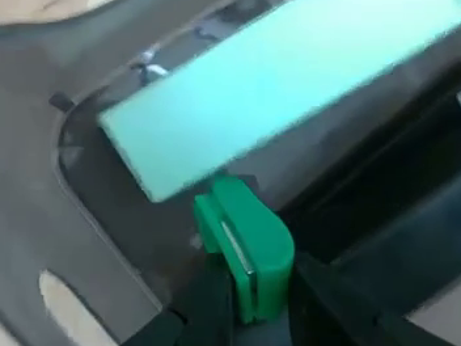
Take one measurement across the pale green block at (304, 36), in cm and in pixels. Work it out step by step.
Actual size ≈ 2.7 cm
Edges: (285, 4), (340, 96)
Apparent size = √((340 - 285)² + (96 - 4)²) = 107 px
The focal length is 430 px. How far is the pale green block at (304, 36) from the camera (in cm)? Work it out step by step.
Distance from the camera = focal length × actual size / apparent size = 430 × 2.7 / 107 = 10.9 cm
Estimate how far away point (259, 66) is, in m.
0.11
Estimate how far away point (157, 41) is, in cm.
14.8
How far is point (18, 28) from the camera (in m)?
0.14
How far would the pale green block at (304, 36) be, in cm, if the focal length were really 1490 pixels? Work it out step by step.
Distance from the camera = focal length × actual size / apparent size = 1490 × 2.7 / 107 = 37.6 cm
